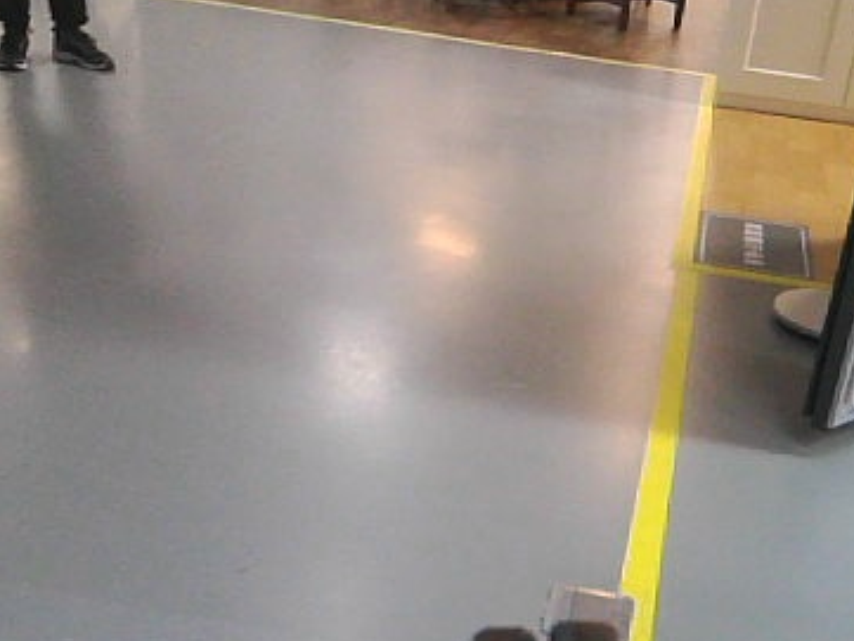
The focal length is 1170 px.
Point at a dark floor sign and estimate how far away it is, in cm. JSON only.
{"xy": [736, 242], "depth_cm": 305.5}
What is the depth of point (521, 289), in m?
2.629
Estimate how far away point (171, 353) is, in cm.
219.1
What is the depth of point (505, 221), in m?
3.045
